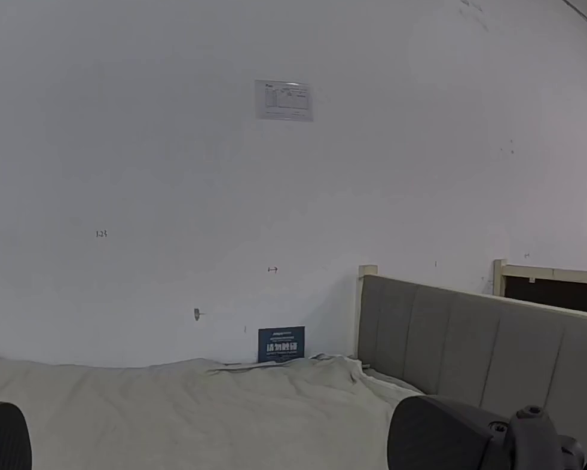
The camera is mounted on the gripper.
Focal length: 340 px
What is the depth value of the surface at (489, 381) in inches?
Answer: 23.3
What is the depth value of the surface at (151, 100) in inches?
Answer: 43.4
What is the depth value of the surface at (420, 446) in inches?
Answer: 3.3
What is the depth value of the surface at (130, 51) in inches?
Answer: 42.3
